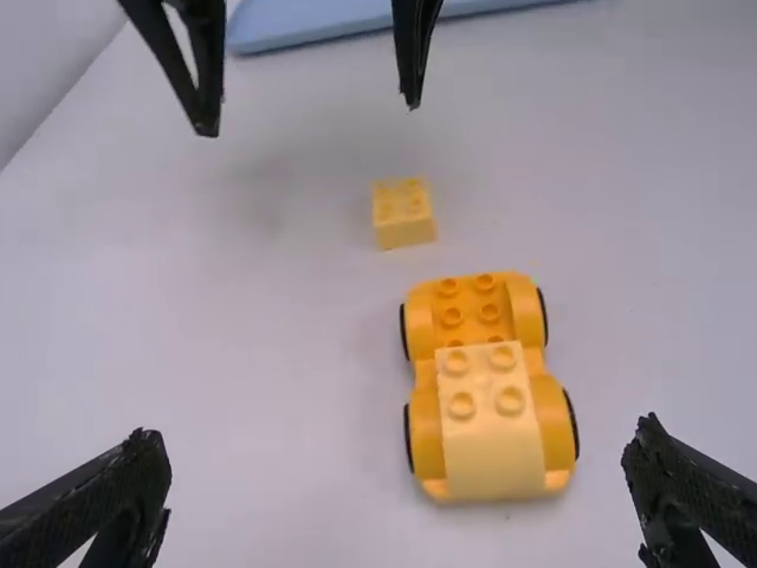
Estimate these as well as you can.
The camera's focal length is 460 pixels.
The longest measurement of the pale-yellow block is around five centimetres.
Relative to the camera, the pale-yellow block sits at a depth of fifteen centimetres.
